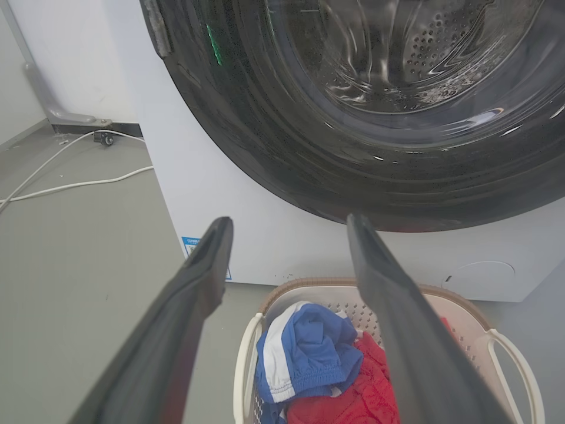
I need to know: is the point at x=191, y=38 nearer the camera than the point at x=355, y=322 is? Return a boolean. true
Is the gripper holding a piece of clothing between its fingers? No, there is nothing between the gripper's fingers.
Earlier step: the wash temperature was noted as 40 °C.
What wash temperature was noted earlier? The wash temperature noted earlier was 40 °C.
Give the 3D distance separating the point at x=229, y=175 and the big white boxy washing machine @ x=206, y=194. 5.2 centimeters
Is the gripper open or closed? It is open.
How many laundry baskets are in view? One basket.
